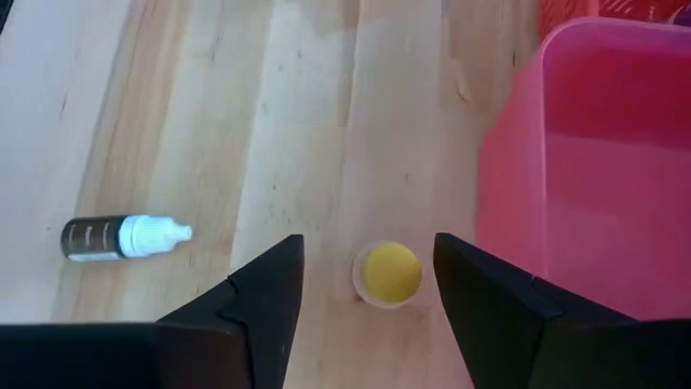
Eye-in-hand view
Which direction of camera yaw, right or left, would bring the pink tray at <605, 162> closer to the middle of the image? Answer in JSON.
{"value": "right"}
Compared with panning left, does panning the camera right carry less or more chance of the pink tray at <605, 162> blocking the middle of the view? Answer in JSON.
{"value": "more"}
